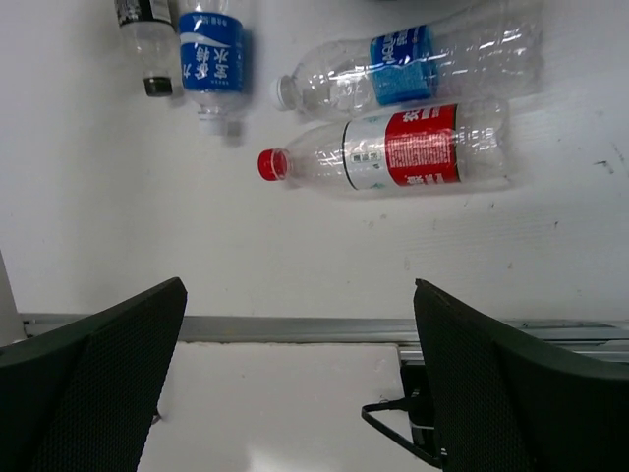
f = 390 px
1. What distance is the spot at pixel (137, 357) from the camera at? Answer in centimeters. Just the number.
11.0
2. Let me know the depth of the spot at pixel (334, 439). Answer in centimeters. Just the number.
45.6
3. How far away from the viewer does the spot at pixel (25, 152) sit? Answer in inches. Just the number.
25.1
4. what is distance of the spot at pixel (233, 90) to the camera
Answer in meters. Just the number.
0.394
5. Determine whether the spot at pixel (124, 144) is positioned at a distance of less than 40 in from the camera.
Yes.
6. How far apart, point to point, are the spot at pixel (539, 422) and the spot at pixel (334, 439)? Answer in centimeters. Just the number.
44.1
